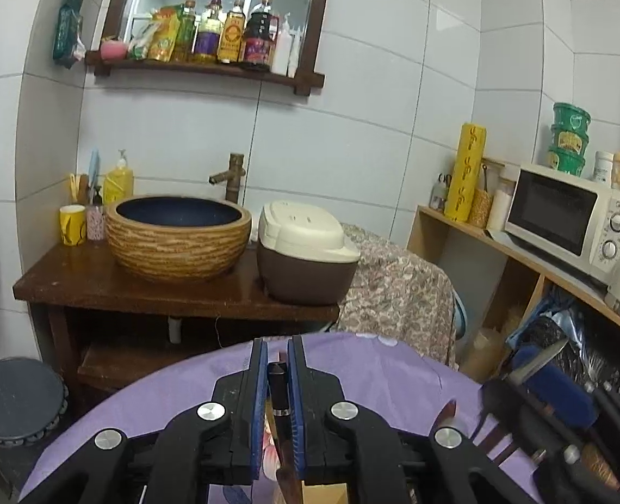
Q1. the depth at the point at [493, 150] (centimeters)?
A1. Close to 113.5 centimeters.

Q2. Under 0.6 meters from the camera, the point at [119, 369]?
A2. nope

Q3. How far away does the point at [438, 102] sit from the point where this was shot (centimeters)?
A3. About 118.1 centimeters from the camera.

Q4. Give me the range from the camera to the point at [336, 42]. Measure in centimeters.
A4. Looks like 100.0 centimeters.

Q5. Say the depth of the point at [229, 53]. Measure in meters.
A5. The point at [229, 53] sits about 0.848 meters away.

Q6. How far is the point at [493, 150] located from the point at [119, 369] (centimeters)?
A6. It comes to 148.6 centimeters.

